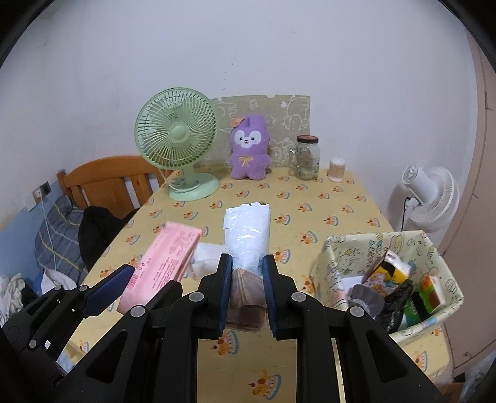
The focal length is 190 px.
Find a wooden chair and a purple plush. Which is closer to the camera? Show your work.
Wooden chair: pixel (108, 180), depth ≈ 79.1 cm
Purple plush: pixel (250, 149), depth ≈ 59.1 cm
Depths: 59.1 < 79.1
Closer: purple plush
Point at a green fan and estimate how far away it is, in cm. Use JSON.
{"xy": [180, 149], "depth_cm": 43.2}
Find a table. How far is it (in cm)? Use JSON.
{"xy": [310, 205], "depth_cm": 48.4}
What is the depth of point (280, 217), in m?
0.451
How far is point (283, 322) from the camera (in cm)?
6.9
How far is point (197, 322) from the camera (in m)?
0.068
